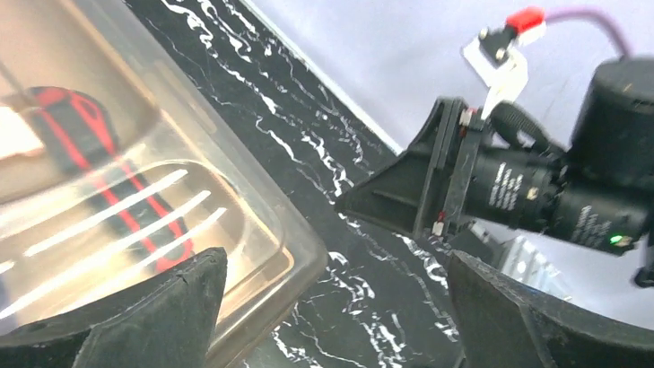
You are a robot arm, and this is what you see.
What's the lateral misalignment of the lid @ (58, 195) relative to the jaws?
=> Left 13.0 cm
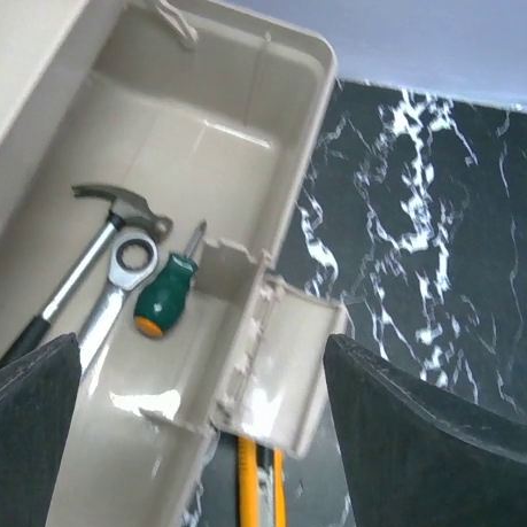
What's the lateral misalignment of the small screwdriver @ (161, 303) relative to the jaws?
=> Left 2.3 cm
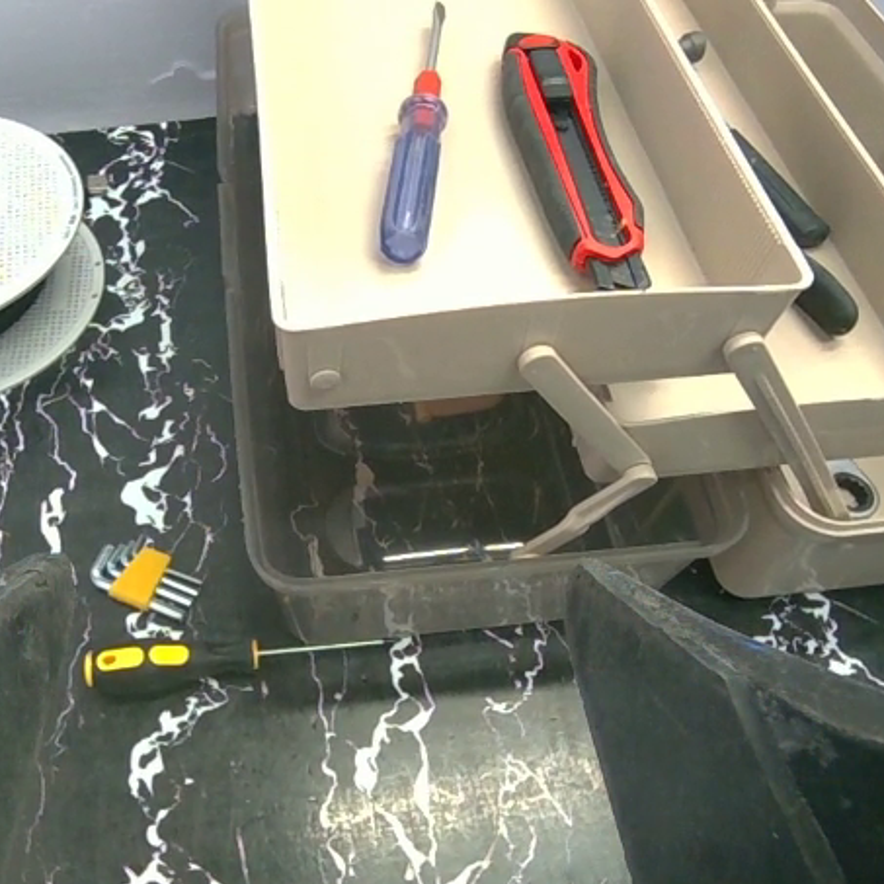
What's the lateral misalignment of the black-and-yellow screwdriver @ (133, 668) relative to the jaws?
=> Left 9.1 cm
